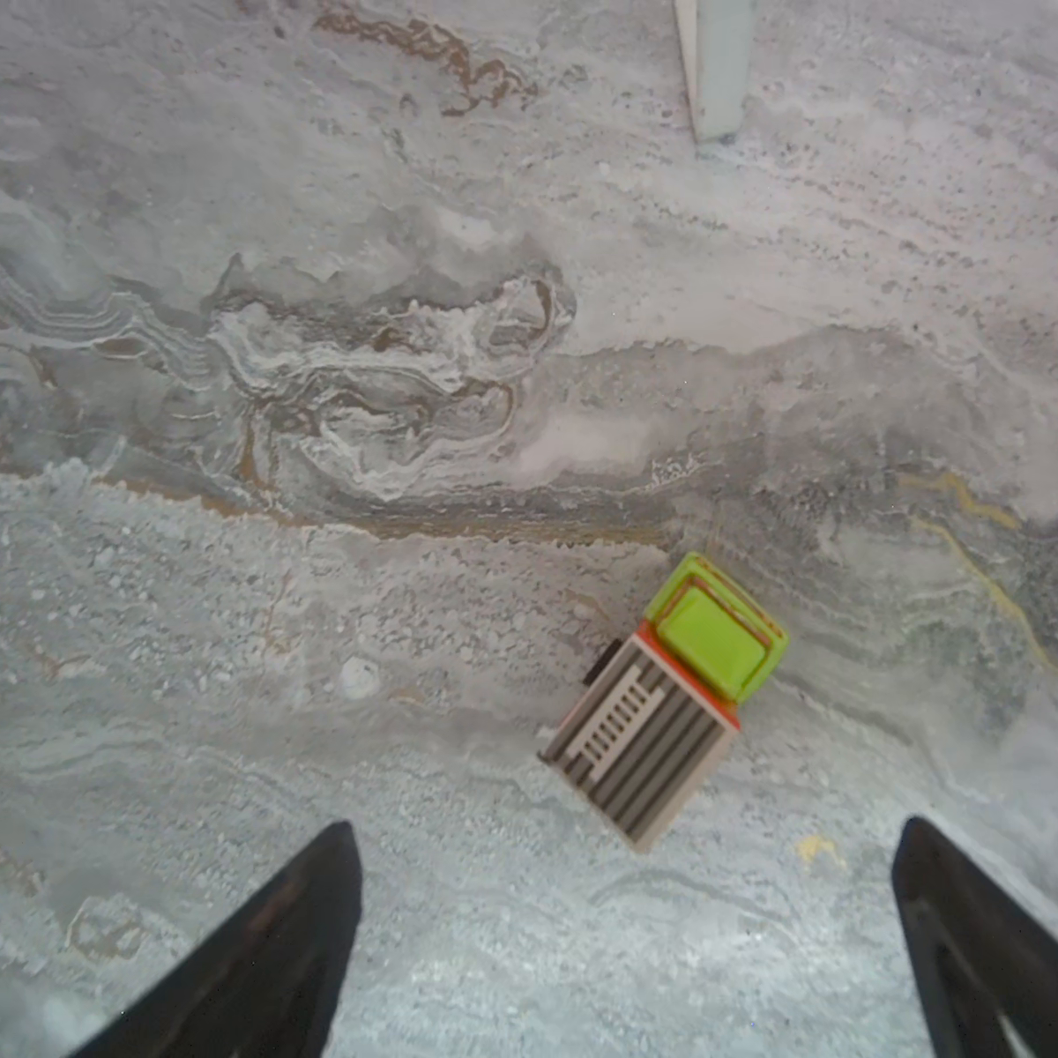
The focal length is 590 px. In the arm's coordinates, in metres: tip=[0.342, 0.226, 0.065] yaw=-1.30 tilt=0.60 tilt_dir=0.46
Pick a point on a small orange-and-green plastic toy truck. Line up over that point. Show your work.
Small orange-and-green plastic toy truck: pixel (644, 736)
Where the gripper would land: (633, 820)
Gap right in the image ~ 0.002 m
Gap up in the image ~ 0.014 m
Image right, in the arm's axes = (cos(yaw), sin(yaw)) = (cos(-1.30), sin(-1.30)) = (0.267, -0.964)
Image up, in the arm's axes = (-sin(yaw), cos(yaw)) = (0.964, 0.267)
Move = gap right * image right + gap up * image up = 0.002 * (0.267, -0.964) + 0.014 * (0.964, 0.267) = (0.014, 0.002) m
Target = tip + move = (0.342, 0.226) + (0.014, 0.002) = (0.356, 0.228) m
Length of the move = sqrt(0.014**2 + 0.002**2) = 0.014 m
Already lined up (within 0.02 m)? 0.014 < 0.02, so yes
